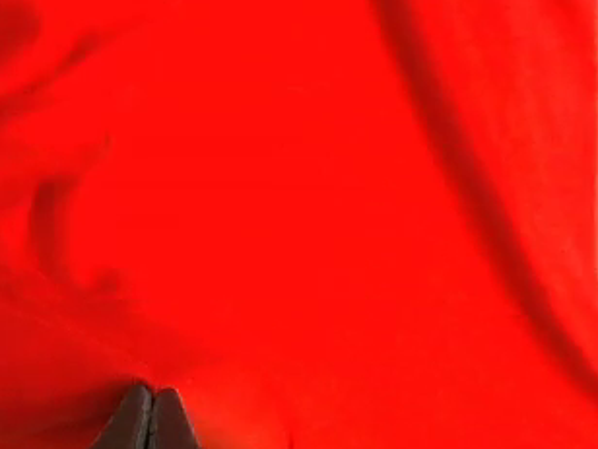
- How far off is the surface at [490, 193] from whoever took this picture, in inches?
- ~16.6 inches.
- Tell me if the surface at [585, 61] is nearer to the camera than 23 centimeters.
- No.
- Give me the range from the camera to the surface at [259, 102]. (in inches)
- ~13.7 inches.
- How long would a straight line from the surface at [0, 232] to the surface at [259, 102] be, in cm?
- ~14.3 centimeters.
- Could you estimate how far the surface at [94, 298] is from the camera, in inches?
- ~10.6 inches.
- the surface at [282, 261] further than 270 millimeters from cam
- Yes.
